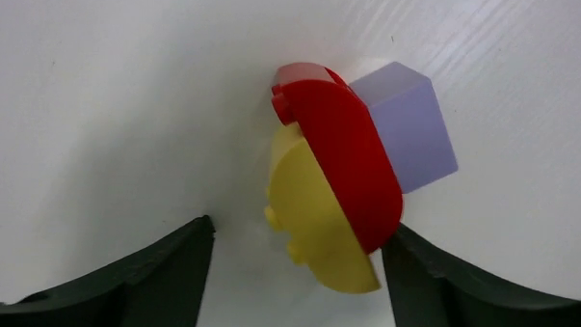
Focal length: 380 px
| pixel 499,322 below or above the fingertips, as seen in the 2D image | Below |
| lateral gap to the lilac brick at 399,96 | Right by 3 centimeters |
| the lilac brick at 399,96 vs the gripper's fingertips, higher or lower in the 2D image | Higher |
